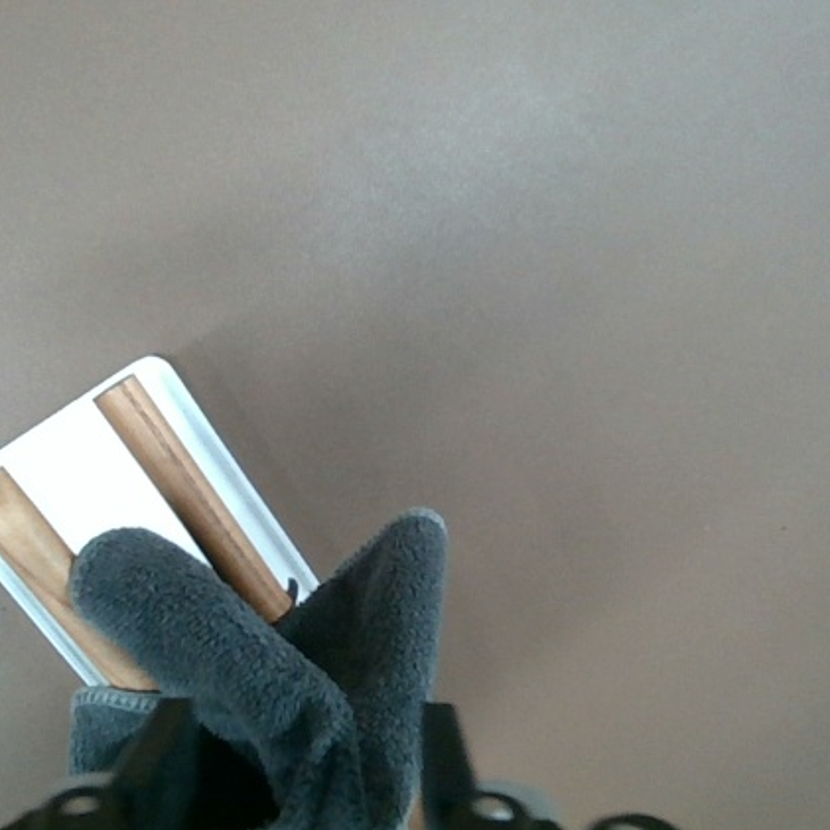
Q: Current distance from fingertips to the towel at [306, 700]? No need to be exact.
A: 0.02 m
